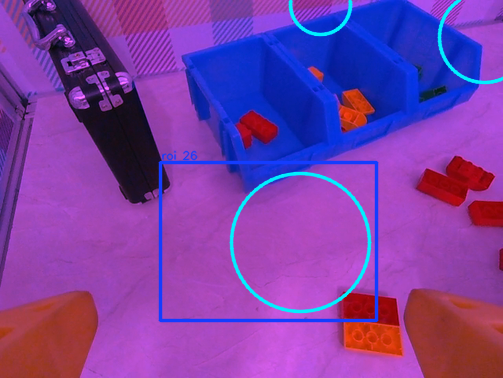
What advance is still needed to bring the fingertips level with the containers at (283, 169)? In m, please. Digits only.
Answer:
0.35
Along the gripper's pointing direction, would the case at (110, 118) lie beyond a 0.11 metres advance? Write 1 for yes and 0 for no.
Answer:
1
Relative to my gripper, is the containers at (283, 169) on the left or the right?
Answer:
right
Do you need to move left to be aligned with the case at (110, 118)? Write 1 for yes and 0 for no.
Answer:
1
